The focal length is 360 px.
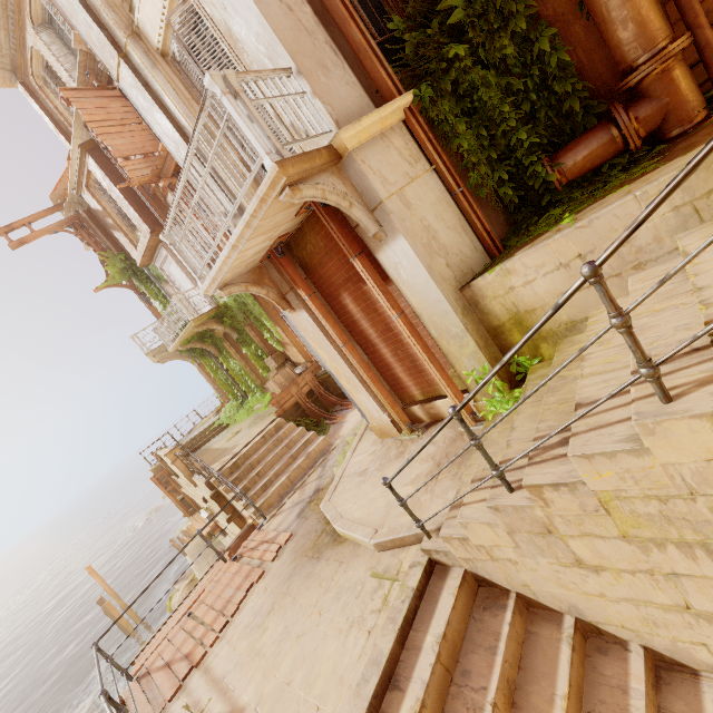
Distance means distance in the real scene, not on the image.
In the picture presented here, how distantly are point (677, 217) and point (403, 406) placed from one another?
506cm

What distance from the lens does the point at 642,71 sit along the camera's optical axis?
4.04 m

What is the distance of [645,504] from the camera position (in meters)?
2.46

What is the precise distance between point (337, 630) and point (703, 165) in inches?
240

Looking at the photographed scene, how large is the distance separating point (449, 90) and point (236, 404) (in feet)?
53.1

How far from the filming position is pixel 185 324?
17.9 meters

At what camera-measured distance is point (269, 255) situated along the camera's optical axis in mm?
6398

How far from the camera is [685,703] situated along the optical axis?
9.67 feet

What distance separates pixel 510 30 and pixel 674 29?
1.92 m

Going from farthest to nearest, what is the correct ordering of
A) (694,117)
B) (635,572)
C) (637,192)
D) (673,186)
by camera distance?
1. (694,117)
2. (637,192)
3. (635,572)
4. (673,186)

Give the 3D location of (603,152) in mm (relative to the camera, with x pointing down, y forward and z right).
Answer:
(-2632, 4590, 3177)

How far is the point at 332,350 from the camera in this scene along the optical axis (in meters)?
7.02

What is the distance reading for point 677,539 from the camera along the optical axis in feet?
8.13

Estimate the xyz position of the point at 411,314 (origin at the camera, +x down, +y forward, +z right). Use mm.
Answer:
(-689, 5879, 909)

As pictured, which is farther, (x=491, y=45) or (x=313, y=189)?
(x=491, y=45)

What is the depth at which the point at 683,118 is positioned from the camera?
4125 millimetres

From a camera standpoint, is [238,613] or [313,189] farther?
[238,613]

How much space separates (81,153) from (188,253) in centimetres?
1258

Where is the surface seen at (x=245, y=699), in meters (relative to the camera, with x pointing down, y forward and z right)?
(4.15, 4.32, -1.34)

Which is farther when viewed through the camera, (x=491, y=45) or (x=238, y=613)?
(x=238, y=613)

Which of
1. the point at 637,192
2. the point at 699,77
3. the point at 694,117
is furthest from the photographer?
the point at 699,77

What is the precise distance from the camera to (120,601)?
23609mm

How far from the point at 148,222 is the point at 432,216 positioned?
46.0 ft
